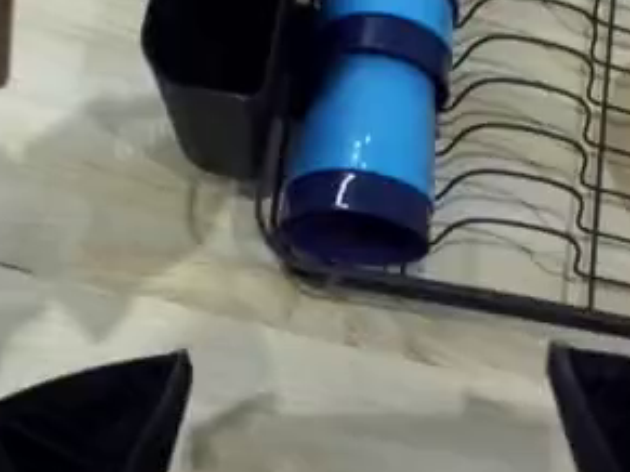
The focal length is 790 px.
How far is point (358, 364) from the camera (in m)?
0.43
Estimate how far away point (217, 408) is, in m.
0.41
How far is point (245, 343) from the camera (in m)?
0.42
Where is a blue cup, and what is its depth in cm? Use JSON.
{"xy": [371, 92], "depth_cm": 37.2}
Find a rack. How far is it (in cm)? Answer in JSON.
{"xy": [592, 159], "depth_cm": 48.5}
